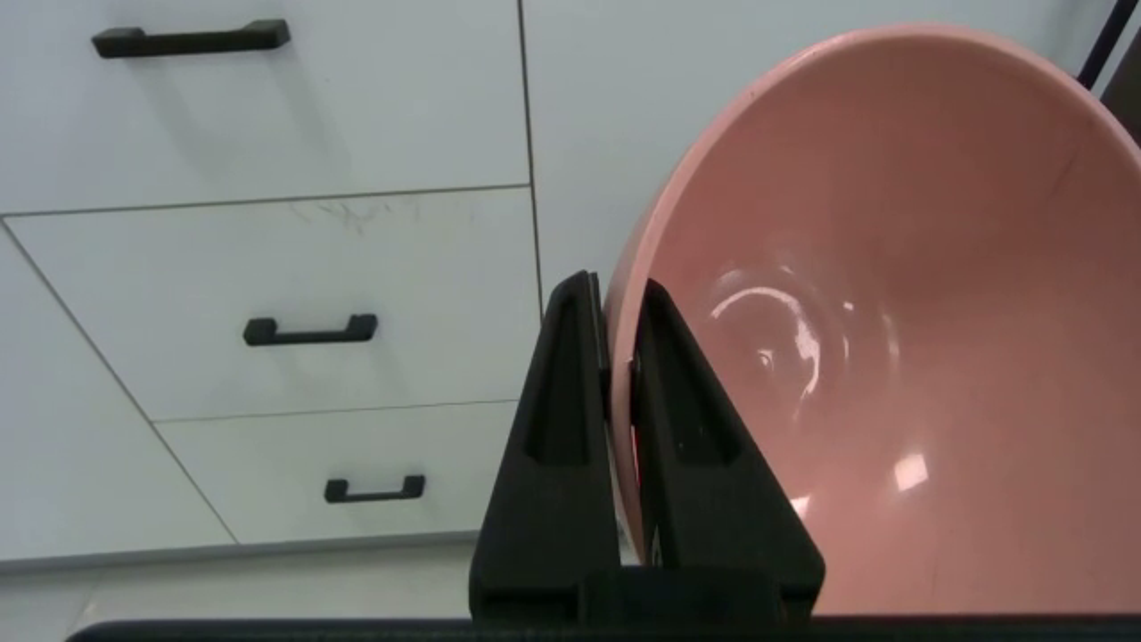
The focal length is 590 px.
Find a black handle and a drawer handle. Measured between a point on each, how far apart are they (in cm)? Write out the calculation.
Black handle: pixel (125, 41), depth ≈ 32.9 cm
Drawer handle: pixel (259, 336), depth ≈ 46.8 cm
Gap in the image plane ≈ 16.7 cm
Depth gap = 46.8 − 32.9 = 13.9 cm
Straight-line distance = √(gap in the image plane² + depth gap²) = √(16.7² + 13.9²) = 21.7 cm
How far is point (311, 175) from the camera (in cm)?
40.4
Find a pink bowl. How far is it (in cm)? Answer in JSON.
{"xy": [885, 239], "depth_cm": 16.9}
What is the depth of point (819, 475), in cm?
17.6
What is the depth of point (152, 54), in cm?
33.3
